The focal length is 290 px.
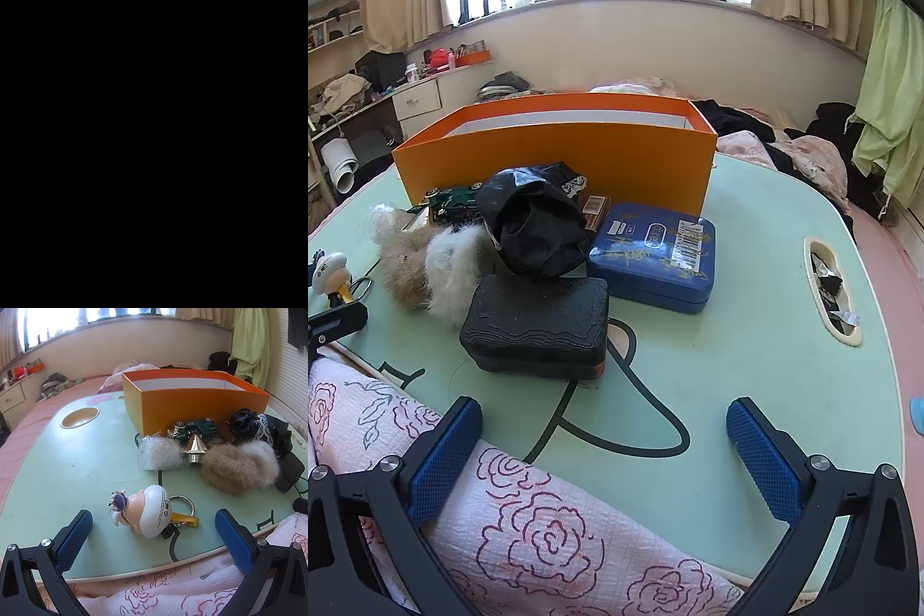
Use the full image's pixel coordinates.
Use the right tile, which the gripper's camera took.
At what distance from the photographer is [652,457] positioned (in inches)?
3.75

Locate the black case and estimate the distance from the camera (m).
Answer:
[537, 327], 0.097 m

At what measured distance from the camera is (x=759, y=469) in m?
0.072

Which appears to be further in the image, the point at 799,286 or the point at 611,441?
the point at 799,286

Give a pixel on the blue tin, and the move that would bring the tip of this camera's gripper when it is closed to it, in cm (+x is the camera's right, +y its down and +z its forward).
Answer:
[651, 256], offset (2.0, -6.4, 0.1)

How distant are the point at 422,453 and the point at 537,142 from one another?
16.7cm

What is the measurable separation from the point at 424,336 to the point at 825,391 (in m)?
0.199

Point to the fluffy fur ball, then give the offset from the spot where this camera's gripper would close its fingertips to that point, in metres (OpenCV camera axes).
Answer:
(429,270), offset (-0.074, -0.058, -0.022)

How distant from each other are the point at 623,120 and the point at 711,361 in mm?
231

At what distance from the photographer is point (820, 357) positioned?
12.4 centimetres

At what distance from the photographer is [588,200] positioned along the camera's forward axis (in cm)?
16.3

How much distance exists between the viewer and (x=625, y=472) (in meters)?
0.091

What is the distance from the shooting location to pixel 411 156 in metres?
0.151

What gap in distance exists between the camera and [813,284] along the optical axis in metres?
0.158

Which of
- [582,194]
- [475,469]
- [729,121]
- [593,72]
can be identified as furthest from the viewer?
[593,72]

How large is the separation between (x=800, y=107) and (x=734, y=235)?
49.79 inches

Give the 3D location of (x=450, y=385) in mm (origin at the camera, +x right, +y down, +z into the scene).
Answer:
(-70, 33, 107)

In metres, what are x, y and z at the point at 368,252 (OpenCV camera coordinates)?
(-0.194, -0.047, 0.165)

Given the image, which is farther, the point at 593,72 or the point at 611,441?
the point at 593,72

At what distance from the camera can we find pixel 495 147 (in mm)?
153
